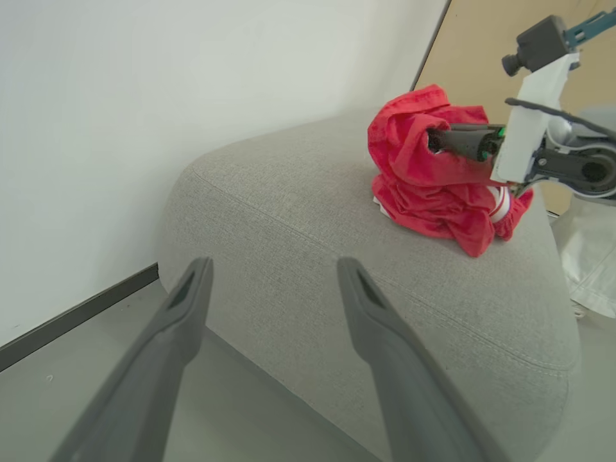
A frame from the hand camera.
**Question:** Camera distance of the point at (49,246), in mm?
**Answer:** 414

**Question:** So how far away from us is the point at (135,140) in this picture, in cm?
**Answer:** 44.9

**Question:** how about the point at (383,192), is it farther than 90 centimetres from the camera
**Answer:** no

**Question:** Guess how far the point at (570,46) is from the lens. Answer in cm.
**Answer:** 23.1

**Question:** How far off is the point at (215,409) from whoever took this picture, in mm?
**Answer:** 491

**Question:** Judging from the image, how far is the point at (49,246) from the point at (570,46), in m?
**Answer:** 0.616

